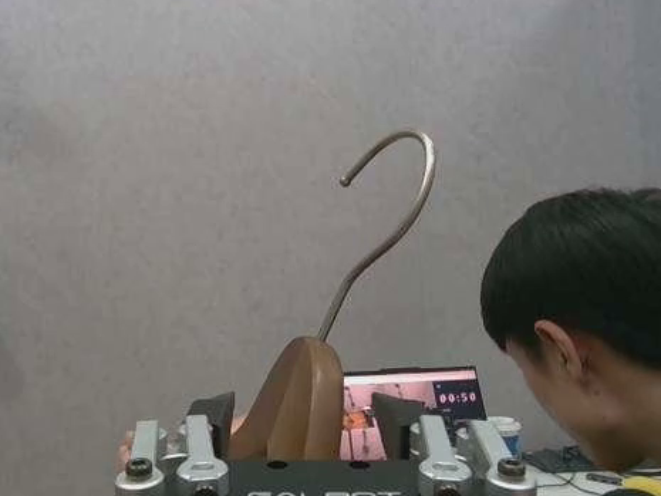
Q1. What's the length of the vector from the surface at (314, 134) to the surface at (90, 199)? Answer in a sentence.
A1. The surface at (314, 134) and the surface at (90, 199) sit about 57 centimetres from each other.

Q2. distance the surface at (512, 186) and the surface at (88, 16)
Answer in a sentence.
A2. A string stretched from the surface at (512, 186) to the surface at (88, 16) would measure 115 centimetres.

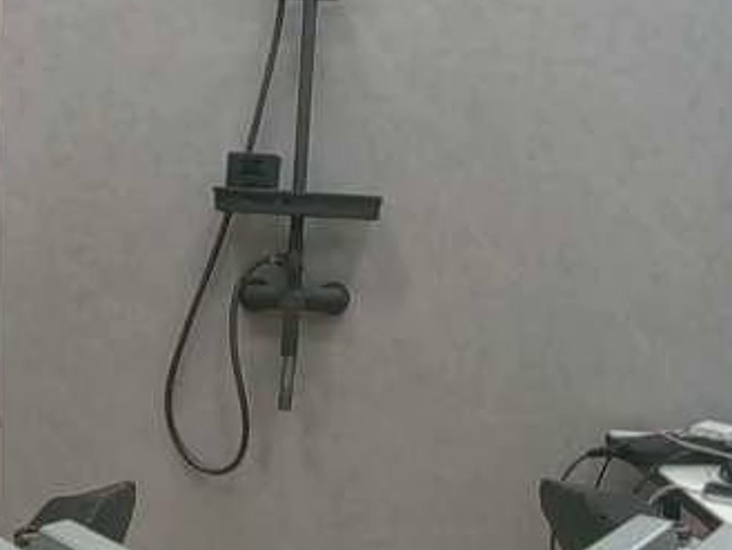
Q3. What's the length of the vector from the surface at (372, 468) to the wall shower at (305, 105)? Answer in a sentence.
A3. The surface at (372, 468) and the wall shower at (305, 105) sit about 65 centimetres from each other.

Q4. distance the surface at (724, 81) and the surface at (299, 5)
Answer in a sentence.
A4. A string stretched from the surface at (724, 81) to the surface at (299, 5) would measure 74 centimetres.

